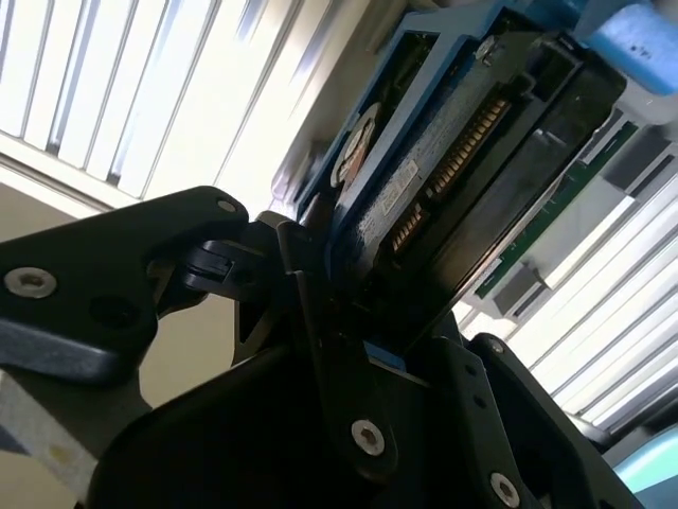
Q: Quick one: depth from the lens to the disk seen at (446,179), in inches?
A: Roughly 4.0 inches.
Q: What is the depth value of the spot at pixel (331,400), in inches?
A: I'd say 2.7 inches.
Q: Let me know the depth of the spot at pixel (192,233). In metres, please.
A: Somewhere near 0.097 metres.
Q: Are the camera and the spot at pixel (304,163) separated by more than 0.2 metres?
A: Yes.
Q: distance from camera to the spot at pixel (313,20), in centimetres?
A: I'd say 23.5 centimetres.
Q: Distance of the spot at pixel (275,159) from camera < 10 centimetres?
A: No.
